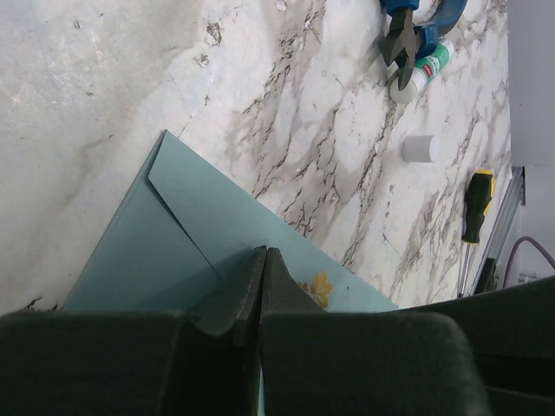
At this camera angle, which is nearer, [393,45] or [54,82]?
[54,82]

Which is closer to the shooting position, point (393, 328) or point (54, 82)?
point (393, 328)

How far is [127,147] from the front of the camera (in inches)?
4.21

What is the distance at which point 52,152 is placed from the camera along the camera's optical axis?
0.092 metres

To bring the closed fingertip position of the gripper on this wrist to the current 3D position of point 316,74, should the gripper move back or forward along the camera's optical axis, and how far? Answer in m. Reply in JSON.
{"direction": "forward", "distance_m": 0.021}

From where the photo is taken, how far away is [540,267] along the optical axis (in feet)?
2.329

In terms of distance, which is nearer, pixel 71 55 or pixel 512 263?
pixel 71 55

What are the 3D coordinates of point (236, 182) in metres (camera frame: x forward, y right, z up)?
(0.141, -0.018, 0.012)

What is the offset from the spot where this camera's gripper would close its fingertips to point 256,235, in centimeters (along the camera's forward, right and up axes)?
(0.3, -0.4, 0.9)

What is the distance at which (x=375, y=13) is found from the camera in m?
0.205

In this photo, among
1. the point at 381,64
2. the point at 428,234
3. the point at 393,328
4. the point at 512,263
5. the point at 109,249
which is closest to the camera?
the point at 393,328

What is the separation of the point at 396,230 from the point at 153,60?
20.9cm

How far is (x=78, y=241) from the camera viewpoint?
0.100 meters

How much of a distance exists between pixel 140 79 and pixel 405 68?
16.3cm

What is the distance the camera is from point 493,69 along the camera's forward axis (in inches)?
16.60

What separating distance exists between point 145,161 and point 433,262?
11.84 inches

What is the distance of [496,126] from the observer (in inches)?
18.20

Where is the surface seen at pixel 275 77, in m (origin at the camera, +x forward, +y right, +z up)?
(0.150, -0.002, 0.060)

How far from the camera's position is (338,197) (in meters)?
0.197

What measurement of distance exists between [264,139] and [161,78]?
0.168 feet

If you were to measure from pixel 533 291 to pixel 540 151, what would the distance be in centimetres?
61.5

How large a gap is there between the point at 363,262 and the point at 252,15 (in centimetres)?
16.1

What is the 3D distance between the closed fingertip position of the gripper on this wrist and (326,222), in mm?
55

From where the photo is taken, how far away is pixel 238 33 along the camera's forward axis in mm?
133

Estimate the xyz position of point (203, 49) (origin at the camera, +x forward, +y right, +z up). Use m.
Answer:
(0.123, -0.028, 0.059)

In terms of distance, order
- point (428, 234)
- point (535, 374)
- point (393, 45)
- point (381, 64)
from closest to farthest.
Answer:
point (535, 374), point (393, 45), point (381, 64), point (428, 234)

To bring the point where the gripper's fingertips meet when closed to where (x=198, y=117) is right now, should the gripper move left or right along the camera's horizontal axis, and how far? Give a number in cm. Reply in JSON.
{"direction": "left", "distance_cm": 2.3}
